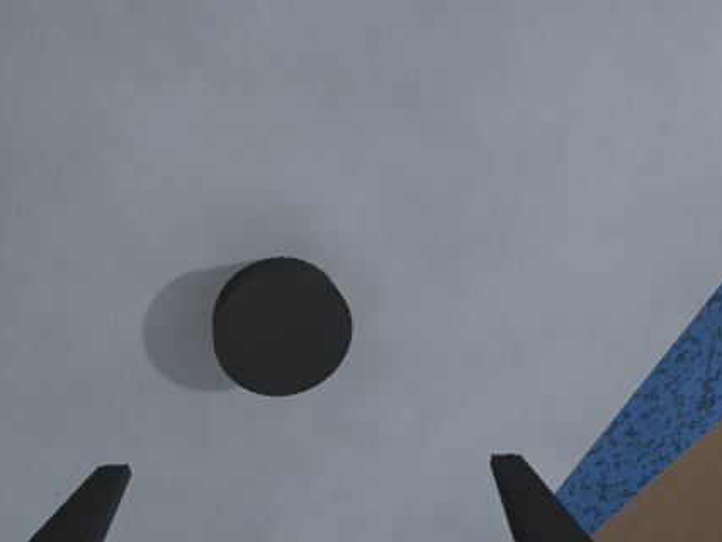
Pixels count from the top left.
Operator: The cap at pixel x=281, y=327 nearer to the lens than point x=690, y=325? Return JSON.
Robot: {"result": true}
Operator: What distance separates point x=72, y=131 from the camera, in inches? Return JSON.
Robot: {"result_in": 6.3}
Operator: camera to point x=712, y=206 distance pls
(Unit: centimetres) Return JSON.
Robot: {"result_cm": 25.0}
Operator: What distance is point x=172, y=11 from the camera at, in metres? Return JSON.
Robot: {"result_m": 0.158}
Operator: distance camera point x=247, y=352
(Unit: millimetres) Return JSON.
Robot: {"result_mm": 184}
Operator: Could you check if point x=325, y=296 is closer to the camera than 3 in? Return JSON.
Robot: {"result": false}
